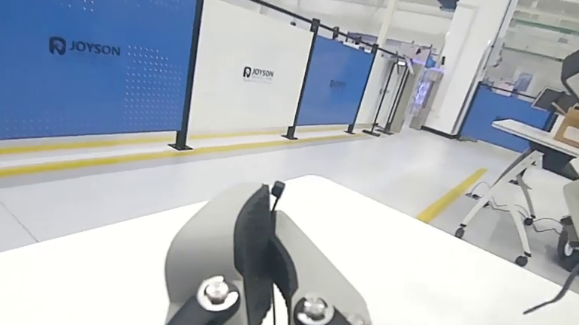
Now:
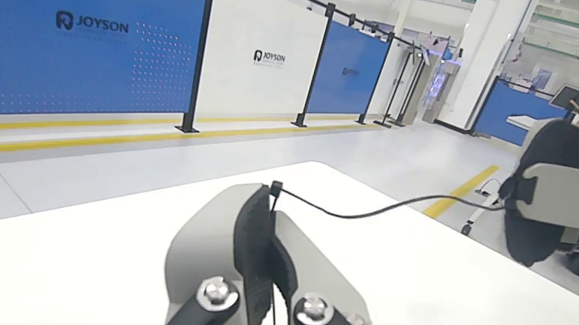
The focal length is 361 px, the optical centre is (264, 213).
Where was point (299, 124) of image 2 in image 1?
[290, 136]
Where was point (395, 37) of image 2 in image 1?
[379, 48]
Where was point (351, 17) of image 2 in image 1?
[335, 30]
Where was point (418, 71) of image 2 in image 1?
[403, 80]
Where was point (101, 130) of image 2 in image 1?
[95, 151]
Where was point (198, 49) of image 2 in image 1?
[188, 68]
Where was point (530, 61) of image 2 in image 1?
[511, 65]
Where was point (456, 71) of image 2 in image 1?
[439, 78]
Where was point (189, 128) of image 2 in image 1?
[183, 146]
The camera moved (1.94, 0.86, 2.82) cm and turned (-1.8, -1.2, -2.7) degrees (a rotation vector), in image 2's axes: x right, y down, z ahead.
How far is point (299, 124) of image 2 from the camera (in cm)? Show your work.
Same point in image 1: (290, 136)
Lens distortion: small
Without the rotation = (290, 136) rotated by (1.8, 1.2, 2.7) degrees = (302, 125)
Shift in x = 302 − 299 = 3 px, too small to triangulate
Depth by eye ≈ 354.5 cm
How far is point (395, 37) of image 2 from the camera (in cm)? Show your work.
Same point in image 1: (379, 48)
Lens distortion: small
Without the rotation = (379, 48) rotated by (1.8, 1.2, 2.7) degrees = (397, 39)
Shift in x = 397 − 395 = 2 px, too small to triangulate
Depth by eye ≈ 392.2 cm
